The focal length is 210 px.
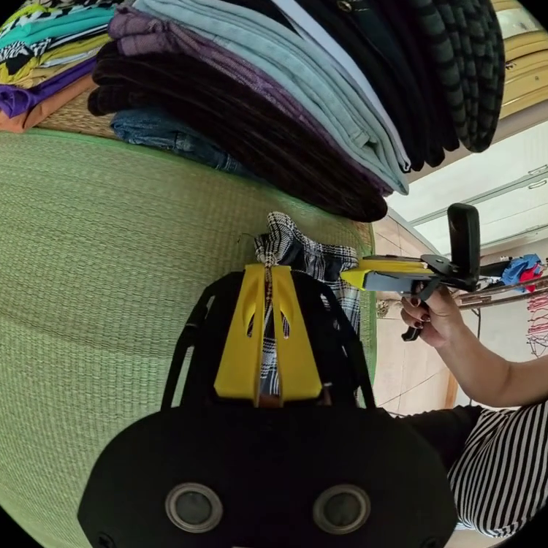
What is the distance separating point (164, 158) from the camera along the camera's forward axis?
0.608 feet

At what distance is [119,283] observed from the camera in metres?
0.150

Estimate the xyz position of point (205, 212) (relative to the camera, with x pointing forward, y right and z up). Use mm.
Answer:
(202, -72, 65)

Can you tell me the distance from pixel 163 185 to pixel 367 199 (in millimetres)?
261

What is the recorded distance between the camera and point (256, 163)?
203 millimetres

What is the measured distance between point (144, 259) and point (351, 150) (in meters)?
0.257

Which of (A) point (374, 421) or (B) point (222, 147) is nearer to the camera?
(A) point (374, 421)

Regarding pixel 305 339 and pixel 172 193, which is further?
pixel 172 193

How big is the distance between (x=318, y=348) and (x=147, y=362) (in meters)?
0.159

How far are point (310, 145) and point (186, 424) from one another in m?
0.243

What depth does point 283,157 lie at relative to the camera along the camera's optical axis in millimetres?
199

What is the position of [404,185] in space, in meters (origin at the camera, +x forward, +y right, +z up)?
(0.252, 0.194, 0.131)

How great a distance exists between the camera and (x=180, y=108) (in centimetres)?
13.5

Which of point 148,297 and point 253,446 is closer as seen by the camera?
point 253,446

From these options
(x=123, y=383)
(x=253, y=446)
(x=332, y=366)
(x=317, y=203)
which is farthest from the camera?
(x=317, y=203)

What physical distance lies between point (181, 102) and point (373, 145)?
8.79 inches

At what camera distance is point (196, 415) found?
0.048 metres

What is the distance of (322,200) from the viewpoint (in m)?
0.262

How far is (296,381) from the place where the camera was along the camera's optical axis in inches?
2.53

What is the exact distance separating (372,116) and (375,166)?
0.082 metres

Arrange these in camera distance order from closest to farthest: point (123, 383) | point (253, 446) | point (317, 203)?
point (253, 446) < point (123, 383) < point (317, 203)

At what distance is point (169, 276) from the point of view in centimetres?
17.4

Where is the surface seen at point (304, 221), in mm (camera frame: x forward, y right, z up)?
(268, 41, 71)
